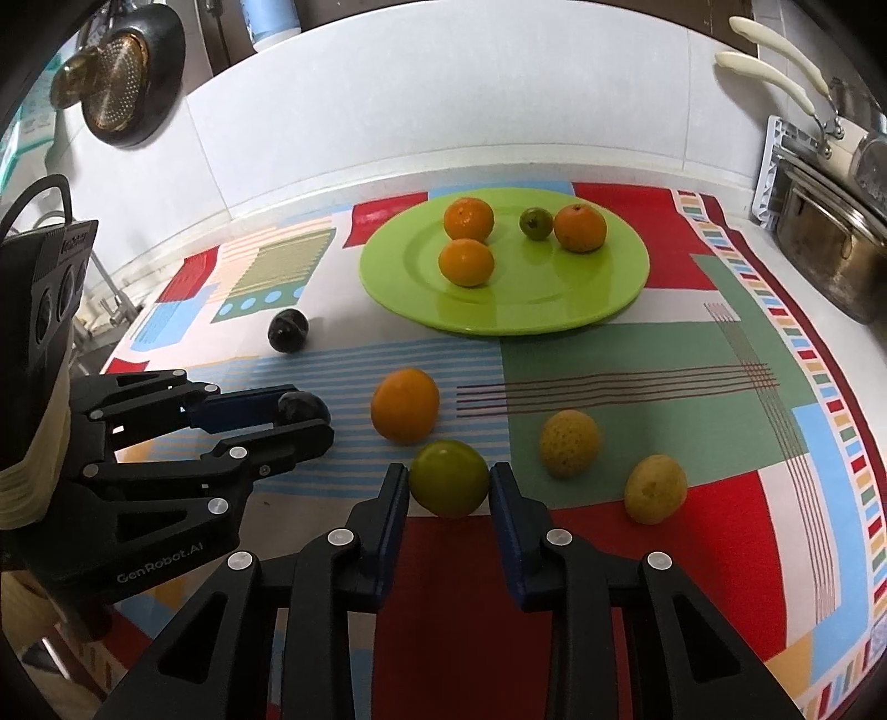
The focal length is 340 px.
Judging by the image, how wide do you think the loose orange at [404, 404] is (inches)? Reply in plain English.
Measured across, the loose orange at [404, 404] comes to 1.2 inches.
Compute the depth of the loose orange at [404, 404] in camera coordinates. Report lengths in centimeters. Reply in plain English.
From where the picture was taken, the loose orange at [404, 404] is about 14.5 centimeters away.
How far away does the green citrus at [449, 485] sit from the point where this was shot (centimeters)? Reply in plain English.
Along the camera's viewing axis, the green citrus at [449, 485] is 10.8 centimeters out.
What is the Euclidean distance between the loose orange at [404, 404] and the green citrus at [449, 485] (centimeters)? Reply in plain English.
The distance from the loose orange at [404, 404] to the green citrus at [449, 485] is 4.8 centimeters.
